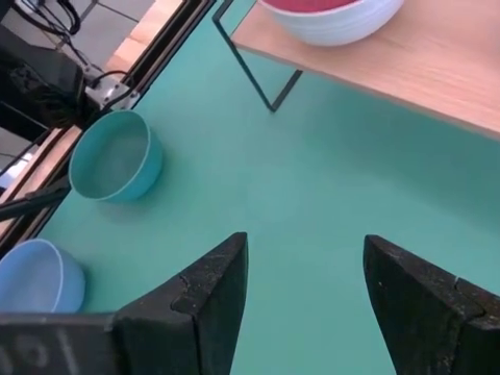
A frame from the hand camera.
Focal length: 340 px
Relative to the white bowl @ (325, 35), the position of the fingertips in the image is lower.
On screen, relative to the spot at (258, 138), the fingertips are lower.
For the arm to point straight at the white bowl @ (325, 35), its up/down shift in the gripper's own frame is 7.8 centimetres up.
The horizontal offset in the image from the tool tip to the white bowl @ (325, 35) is 3.4 centimetres to the right.
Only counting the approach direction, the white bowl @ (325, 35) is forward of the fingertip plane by 21.8 centimetres.
